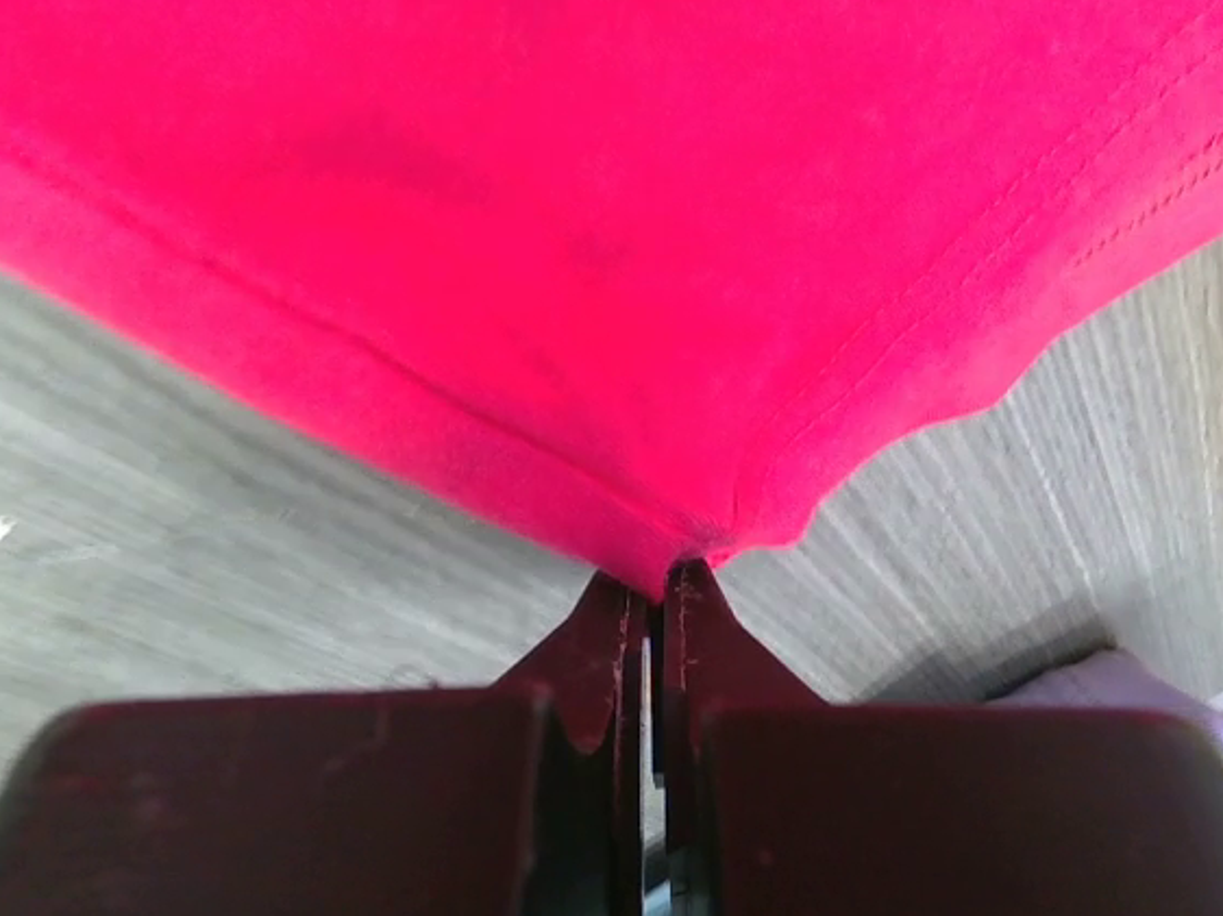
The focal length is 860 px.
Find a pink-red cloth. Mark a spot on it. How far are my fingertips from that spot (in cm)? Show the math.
Where the fingertips would meet: at (659, 565), depth ≈ 14.9 cm
Pink-red cloth: at (608, 236), depth ≈ 10.6 cm
Forward = object depth − fingertip depth = 10.6 − 14.9 = -4.3 cm
Right of the fingertips ≈ -0.6 cm
Down from the fingertips ≈ -4.6 cm
Distance = √(forward² + right² + down²) = √((-4.3)² + (-0.6)² + (-4.6)²) = 6.3 cm
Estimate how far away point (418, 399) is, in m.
0.112
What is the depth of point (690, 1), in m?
0.089
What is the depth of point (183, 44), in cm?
7.8
